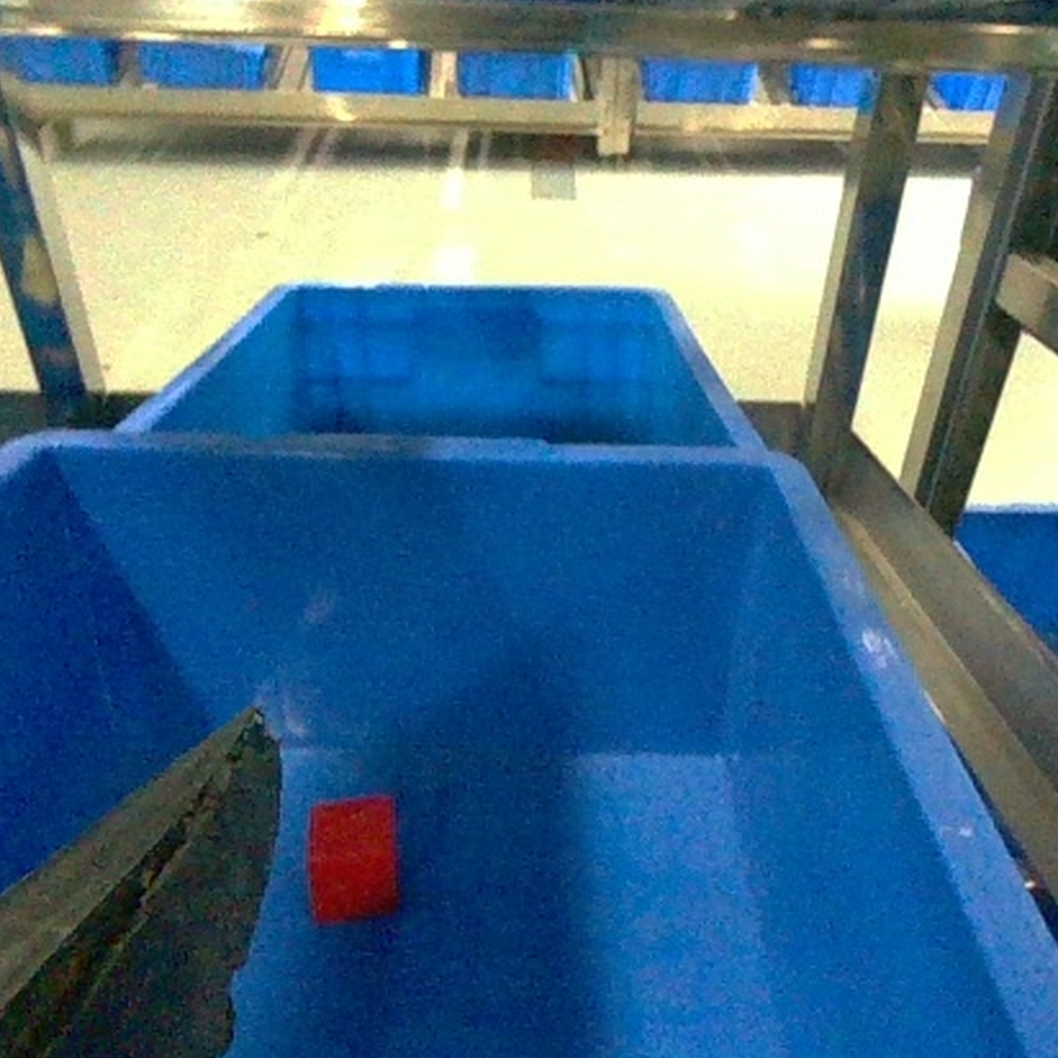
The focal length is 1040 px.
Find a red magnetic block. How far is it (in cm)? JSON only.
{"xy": [350, 835], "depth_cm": 43.5}
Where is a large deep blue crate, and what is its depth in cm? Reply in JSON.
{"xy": [710, 879], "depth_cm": 46.9}
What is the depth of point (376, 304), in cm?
85.1
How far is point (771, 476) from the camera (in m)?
0.464
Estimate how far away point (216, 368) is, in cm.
65.0
